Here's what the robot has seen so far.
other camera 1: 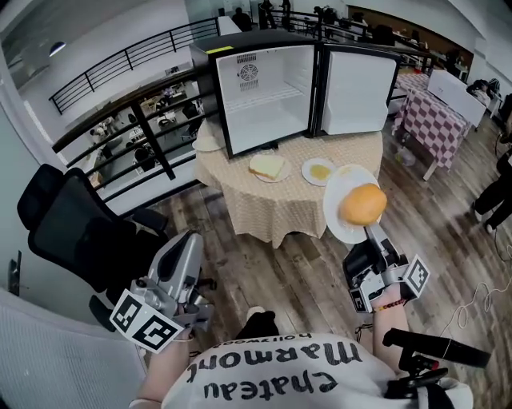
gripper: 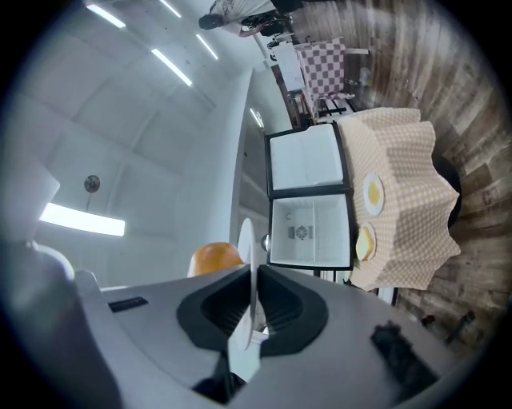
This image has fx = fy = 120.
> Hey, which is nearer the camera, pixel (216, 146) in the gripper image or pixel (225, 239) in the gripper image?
pixel (225, 239) in the gripper image
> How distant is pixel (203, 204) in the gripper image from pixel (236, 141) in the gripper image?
roughly 1.41 meters
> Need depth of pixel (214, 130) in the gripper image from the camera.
roughly 2.76 meters
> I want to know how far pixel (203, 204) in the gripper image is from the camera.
roughly 2.15 meters
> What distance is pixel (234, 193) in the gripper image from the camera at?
roughly 1.94 meters
